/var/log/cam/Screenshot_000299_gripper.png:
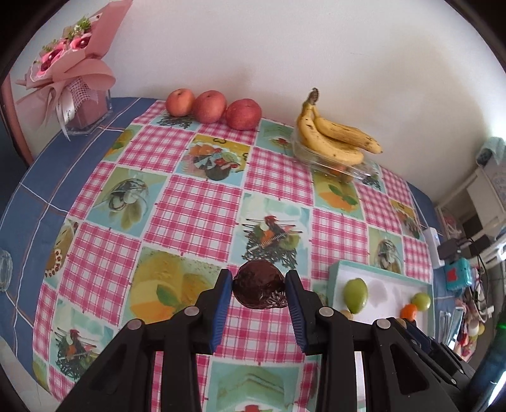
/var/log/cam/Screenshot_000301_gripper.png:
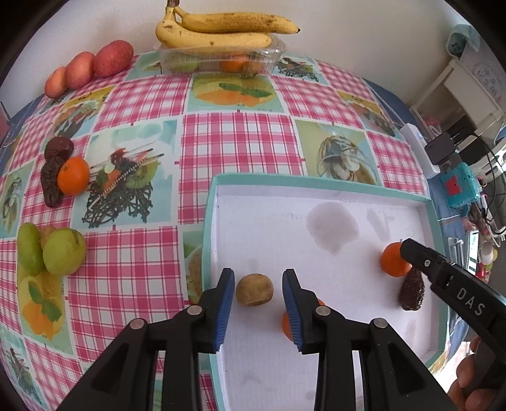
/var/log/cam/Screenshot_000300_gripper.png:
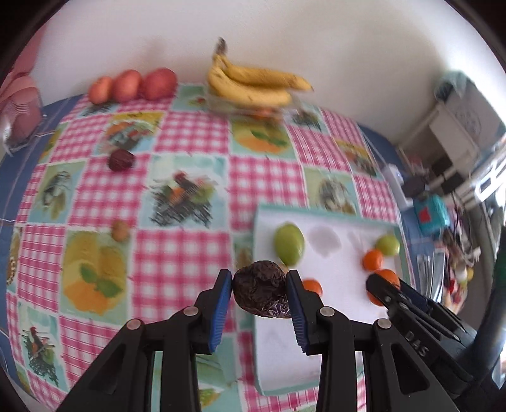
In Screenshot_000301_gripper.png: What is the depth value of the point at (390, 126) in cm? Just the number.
26.5
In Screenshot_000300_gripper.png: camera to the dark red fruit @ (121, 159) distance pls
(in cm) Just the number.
21.5
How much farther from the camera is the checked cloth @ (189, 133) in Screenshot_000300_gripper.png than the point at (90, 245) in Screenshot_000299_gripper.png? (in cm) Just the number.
8.1
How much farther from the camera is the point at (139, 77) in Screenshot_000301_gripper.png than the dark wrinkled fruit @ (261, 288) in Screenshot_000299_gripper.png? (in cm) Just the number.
8.3
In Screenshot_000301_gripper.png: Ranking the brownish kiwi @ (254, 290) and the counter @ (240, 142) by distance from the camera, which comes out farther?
counter
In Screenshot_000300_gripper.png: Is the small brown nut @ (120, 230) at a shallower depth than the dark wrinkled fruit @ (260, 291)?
Nope.
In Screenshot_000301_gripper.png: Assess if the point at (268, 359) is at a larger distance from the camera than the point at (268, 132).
Nope.
